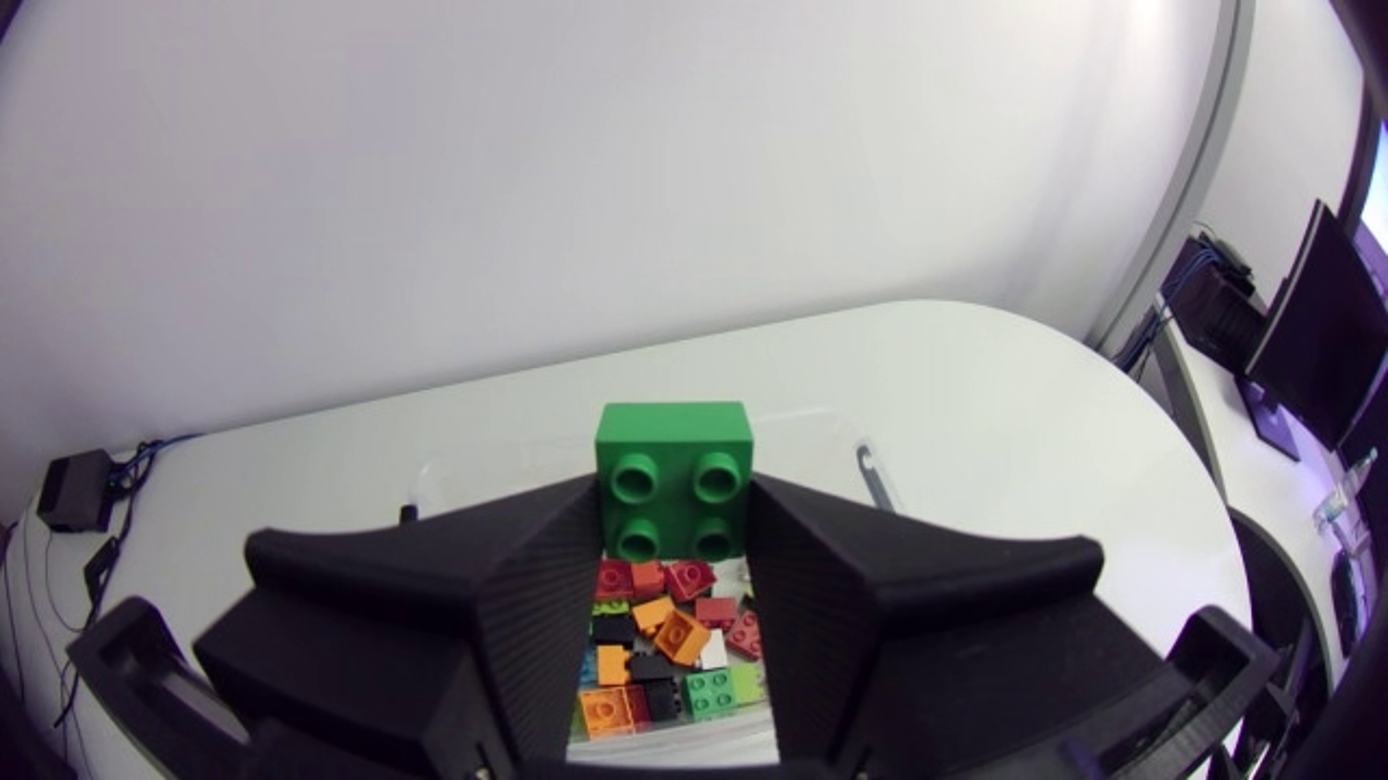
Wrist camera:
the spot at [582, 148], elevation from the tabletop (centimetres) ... 25
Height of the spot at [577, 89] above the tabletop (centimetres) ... 31
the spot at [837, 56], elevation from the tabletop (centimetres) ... 35
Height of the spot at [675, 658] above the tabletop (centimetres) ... 4
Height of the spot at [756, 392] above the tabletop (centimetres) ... 0
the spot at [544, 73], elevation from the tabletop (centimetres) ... 33
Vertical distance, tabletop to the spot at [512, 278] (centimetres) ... 12
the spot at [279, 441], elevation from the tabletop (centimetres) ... 0
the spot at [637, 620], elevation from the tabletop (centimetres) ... 4
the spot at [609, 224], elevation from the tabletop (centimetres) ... 17
